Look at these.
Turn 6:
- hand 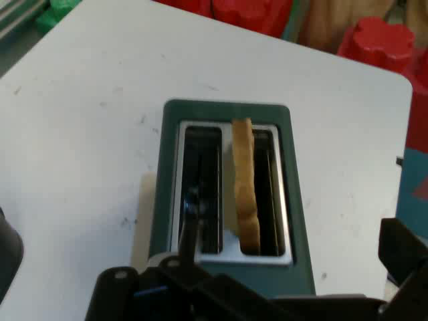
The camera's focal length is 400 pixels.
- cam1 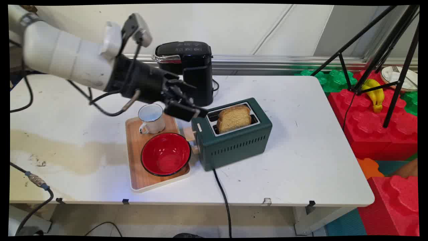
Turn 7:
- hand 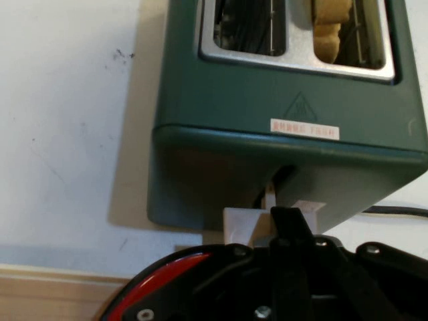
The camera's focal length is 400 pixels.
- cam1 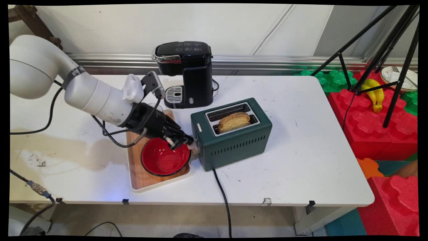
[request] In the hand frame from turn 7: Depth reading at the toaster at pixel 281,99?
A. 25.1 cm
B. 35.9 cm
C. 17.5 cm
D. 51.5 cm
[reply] C
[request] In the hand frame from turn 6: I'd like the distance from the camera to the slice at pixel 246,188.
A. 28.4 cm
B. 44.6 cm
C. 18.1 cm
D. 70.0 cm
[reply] A
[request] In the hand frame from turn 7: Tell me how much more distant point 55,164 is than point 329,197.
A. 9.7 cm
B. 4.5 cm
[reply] A
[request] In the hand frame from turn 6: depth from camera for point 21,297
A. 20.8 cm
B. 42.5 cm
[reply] B
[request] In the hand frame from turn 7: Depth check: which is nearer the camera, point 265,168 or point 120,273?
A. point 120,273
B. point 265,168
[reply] B
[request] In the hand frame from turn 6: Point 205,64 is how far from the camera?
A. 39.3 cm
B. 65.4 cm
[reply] B
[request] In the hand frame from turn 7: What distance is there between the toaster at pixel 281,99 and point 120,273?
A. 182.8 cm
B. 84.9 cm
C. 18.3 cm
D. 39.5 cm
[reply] C
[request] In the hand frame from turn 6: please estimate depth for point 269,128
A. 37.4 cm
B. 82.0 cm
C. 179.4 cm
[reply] A
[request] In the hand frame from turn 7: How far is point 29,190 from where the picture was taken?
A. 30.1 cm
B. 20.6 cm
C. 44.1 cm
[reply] A
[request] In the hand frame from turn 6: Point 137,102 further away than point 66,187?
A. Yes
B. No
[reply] A
